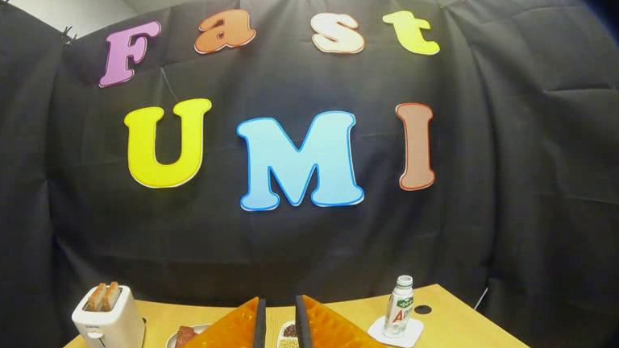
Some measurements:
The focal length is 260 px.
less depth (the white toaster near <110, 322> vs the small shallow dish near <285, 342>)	the white toaster
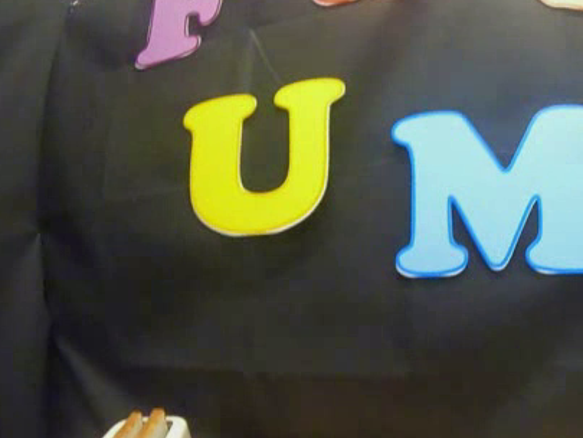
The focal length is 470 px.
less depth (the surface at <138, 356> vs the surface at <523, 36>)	the surface at <523, 36>
